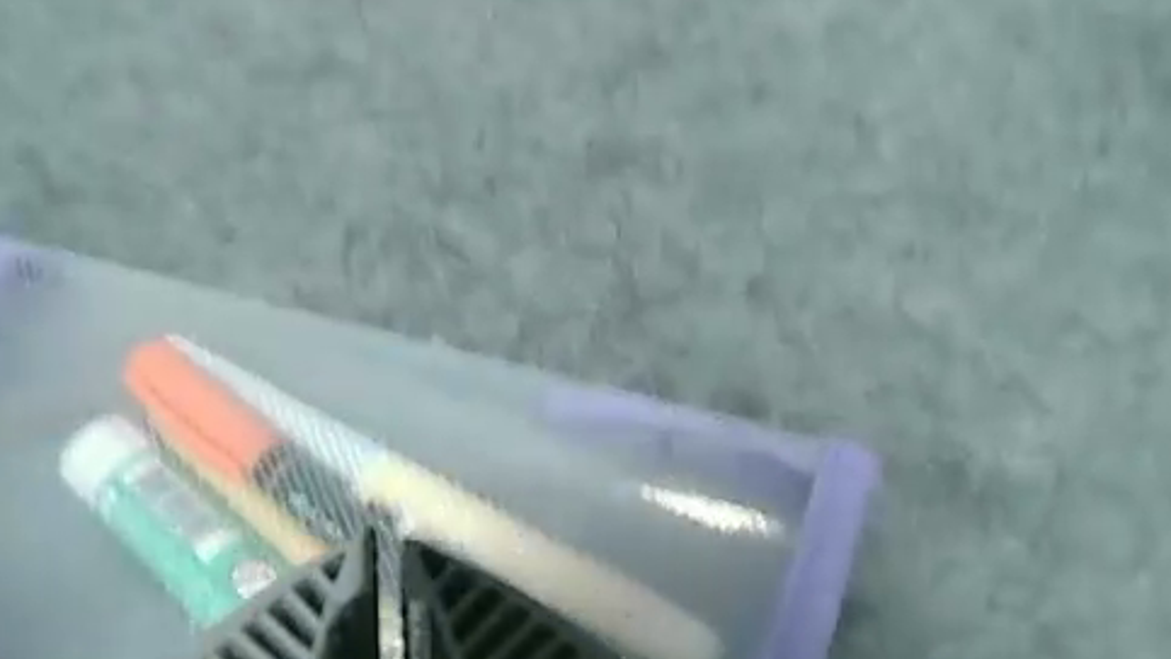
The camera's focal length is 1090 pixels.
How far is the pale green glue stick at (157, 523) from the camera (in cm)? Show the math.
Real size ≈ 1.9 cm
Endpoints: (131, 550), (194, 487)
Size in pixels = √((194 − 131)² + (550 − 487)²) = 89 px
Distance = focal length × real size / size in pixels = 1090 × 1.9 / 89 = 23.3 cm
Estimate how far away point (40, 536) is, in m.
0.244
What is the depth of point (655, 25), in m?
0.330
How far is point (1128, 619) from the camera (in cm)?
22.5
